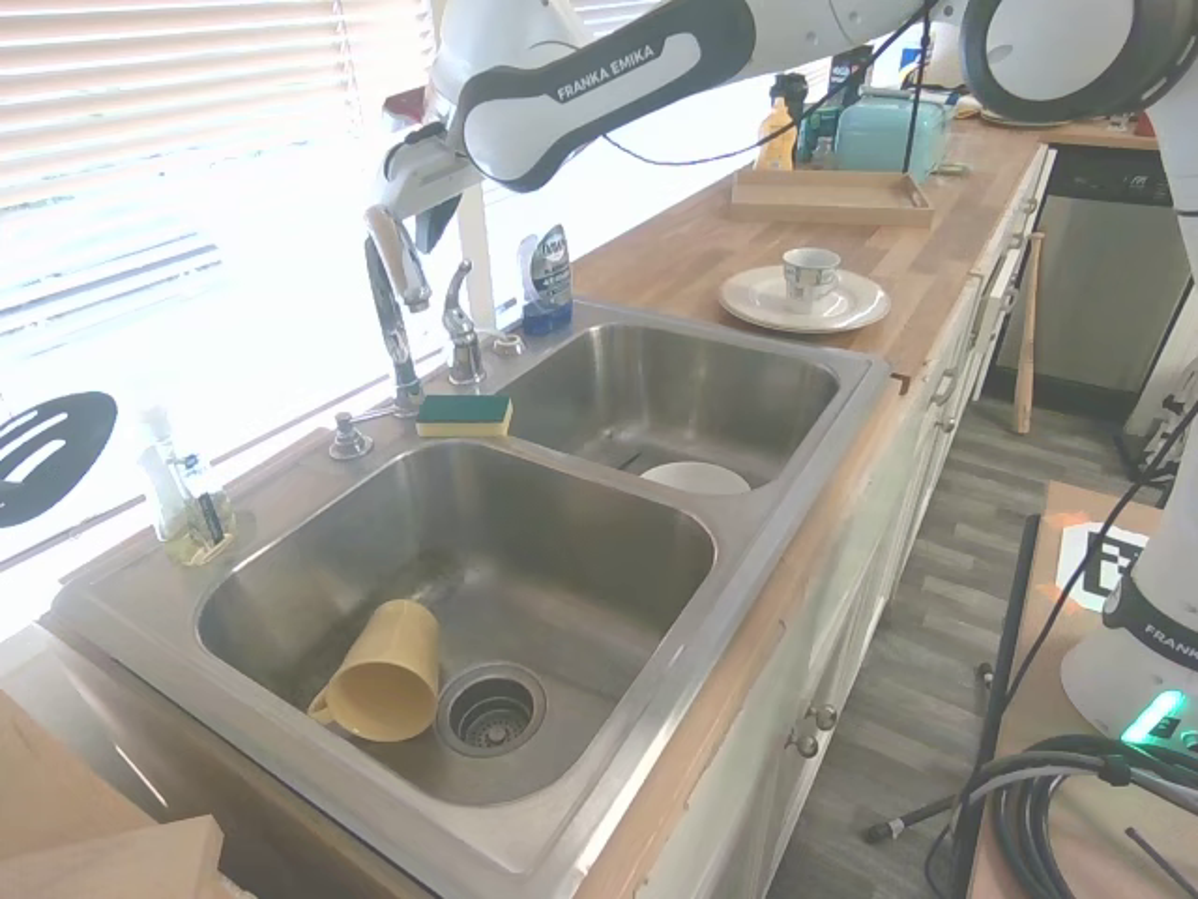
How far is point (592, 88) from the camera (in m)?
0.559
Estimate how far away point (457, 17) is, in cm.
64.4
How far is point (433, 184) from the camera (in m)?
0.756
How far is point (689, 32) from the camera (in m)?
0.520
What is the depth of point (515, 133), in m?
0.592
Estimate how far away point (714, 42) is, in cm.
51.8
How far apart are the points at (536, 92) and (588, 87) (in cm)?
4.4
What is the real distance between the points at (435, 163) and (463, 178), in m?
0.071
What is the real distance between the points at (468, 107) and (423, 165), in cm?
12.8
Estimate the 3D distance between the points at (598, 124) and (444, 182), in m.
0.255
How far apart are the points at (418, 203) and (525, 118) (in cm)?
21.6
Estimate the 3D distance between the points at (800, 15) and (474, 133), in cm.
26.3
